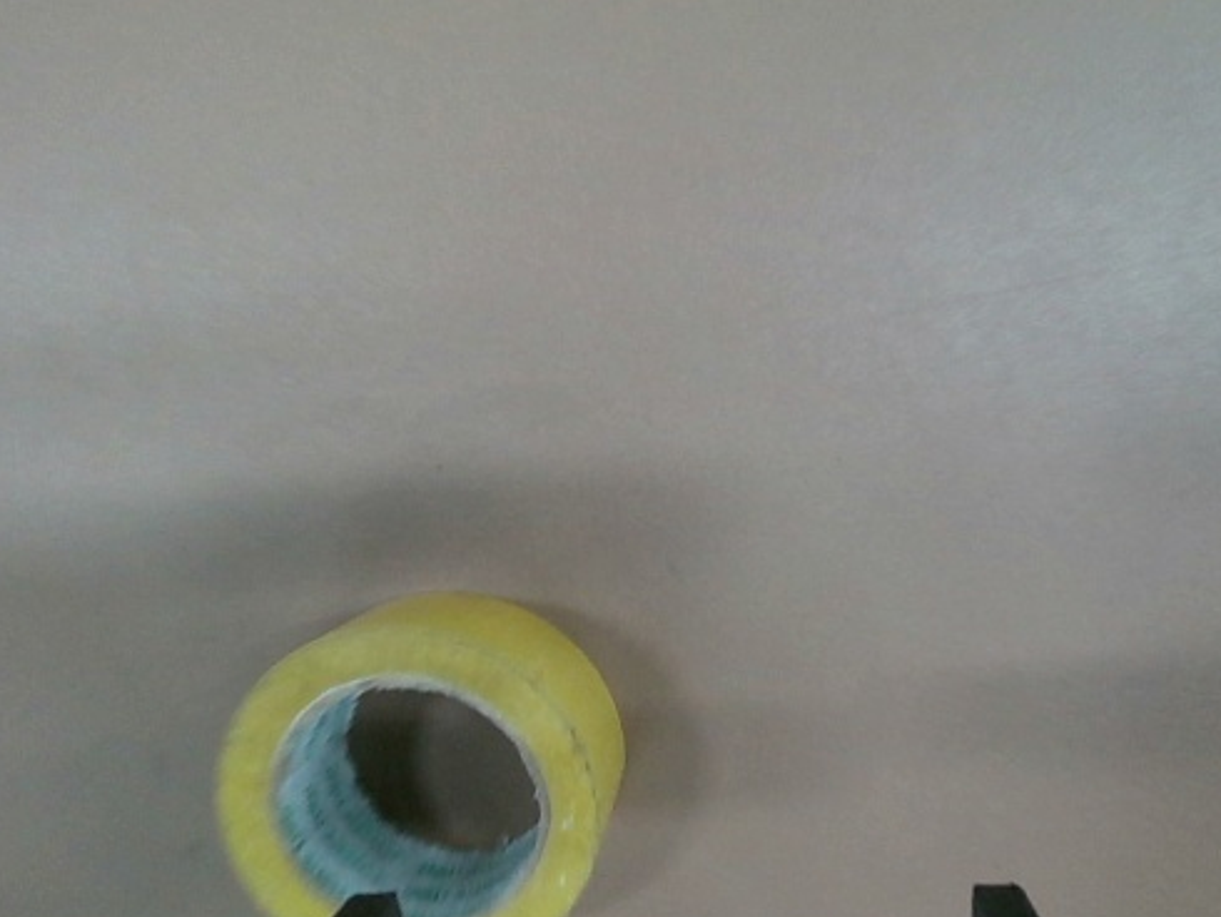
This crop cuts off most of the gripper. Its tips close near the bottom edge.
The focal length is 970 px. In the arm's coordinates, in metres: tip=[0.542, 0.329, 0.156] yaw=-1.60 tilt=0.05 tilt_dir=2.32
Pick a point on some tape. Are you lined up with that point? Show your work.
Tape: pixel (307, 836)
Where the gripper would land: (733, 665)
Gap right in the picture ≈ -0.128 m
Gap up in the picture ≈ -0.043 m
Picture right, in the arm's axes = (cos(yaw), sin(yaw)) = (cos(-1.60), sin(-1.60)) = (-0.029, -1.000)
Picture up, in the arm's axes = (-sin(yaw), cos(yaw)) = (1.000, -0.029)
Move = gap right × picture right + gap up × picture up = -0.128 × (-0.029, -1.000) + (-0.043) × (1.000, -0.029) = (-0.039, 0.129) m
New position = tip + move = (0.542, 0.329) + (-0.039, 0.129) = (0.503, 0.458) m
Length of the move = √((-0.039)² + 0.129²) = 0.135 m
Lined up (within 0.02 m)? 0.135 ≥ 0.02, so no
